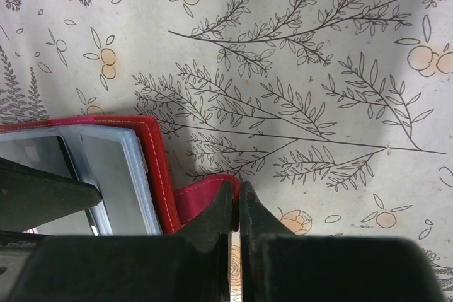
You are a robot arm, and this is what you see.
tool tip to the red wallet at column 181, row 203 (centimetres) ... 3.3
